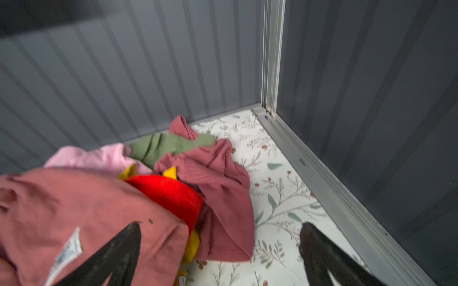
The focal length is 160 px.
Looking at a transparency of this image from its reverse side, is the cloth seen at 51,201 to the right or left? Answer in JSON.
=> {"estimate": "right"}
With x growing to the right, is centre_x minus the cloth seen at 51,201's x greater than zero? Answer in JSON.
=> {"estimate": "yes"}
